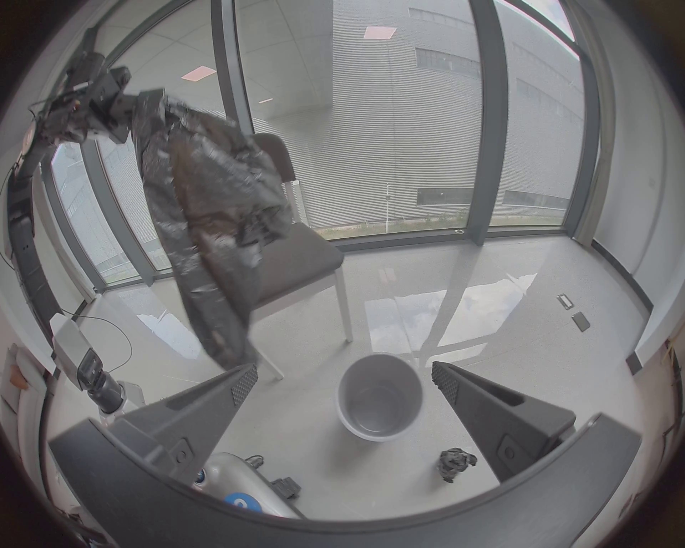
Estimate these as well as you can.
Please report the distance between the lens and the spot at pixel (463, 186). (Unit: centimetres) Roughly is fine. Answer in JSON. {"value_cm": 109}
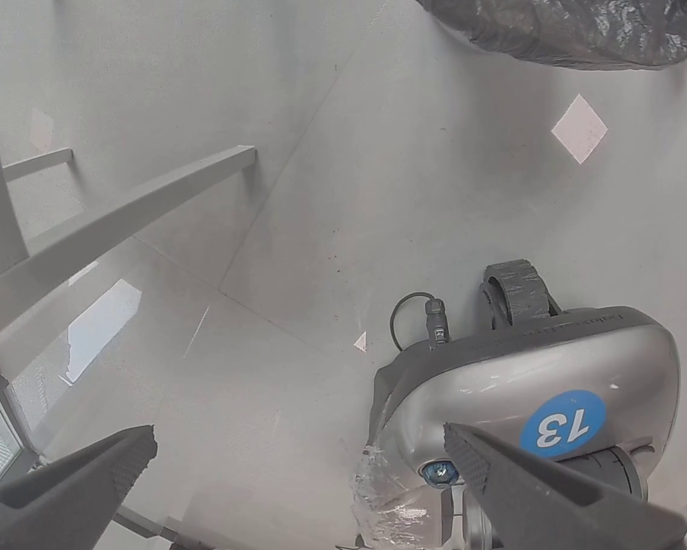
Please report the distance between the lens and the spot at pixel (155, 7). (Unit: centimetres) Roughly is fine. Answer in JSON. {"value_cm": 30}
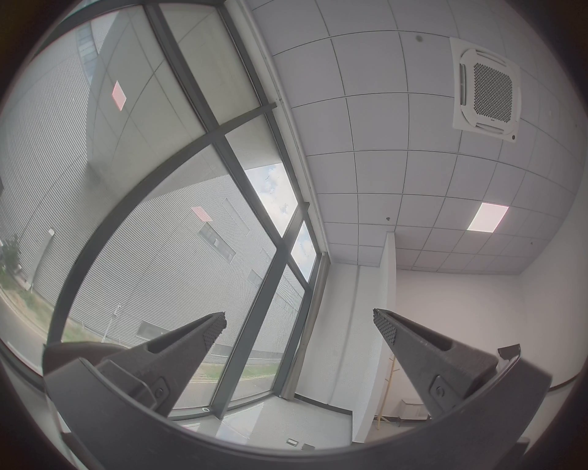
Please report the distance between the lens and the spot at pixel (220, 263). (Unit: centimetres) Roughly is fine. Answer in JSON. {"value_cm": 119}
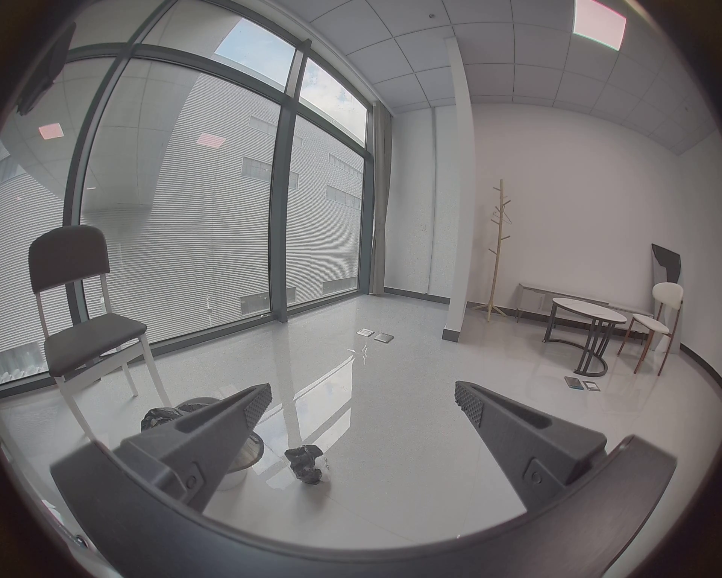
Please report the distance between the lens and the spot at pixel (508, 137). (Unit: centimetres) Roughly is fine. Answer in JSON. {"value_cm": 170}
